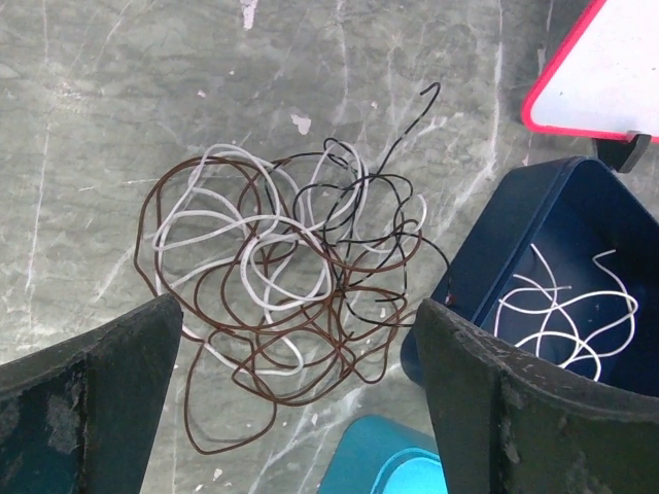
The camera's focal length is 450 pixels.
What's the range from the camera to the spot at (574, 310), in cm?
The spot at (574, 310) sits about 36.3 centimetres away.
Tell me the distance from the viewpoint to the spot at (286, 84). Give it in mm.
I'd say 279 millimetres.
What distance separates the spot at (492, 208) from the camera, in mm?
It's 325 millimetres away.
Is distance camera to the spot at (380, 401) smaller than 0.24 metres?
Nope
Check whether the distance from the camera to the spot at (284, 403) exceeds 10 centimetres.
Yep
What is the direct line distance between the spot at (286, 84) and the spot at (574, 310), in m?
About 0.284 metres apart.
